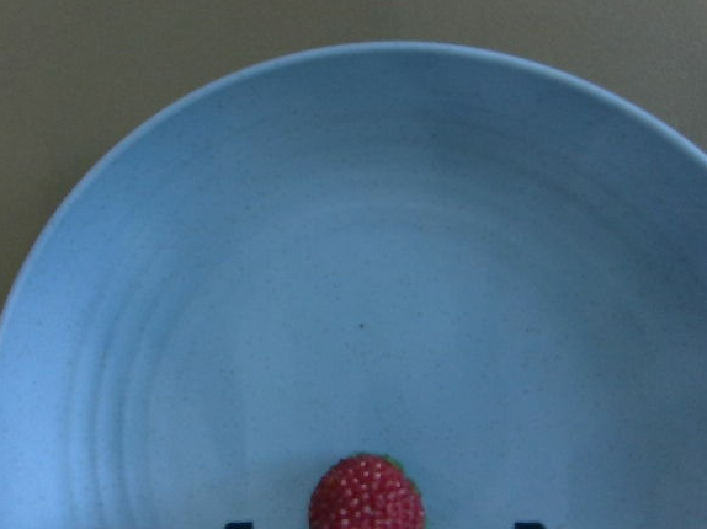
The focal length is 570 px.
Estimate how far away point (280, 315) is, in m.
0.175
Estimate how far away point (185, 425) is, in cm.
17.7
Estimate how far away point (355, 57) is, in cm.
14.2
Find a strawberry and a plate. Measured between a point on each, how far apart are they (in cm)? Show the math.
Strawberry: pixel (365, 495), depth: about 15.7 cm
Plate: pixel (370, 246), depth: about 16.9 cm
Offset across the image: about 6.8 cm
Depth offset = 16.9 - 15.7 = 1.2 cm
Total distance = sqrt(offset across the image^2 + depth offset^2) = sqrt(6.8^2 + 1.2^2) = 6.9 cm
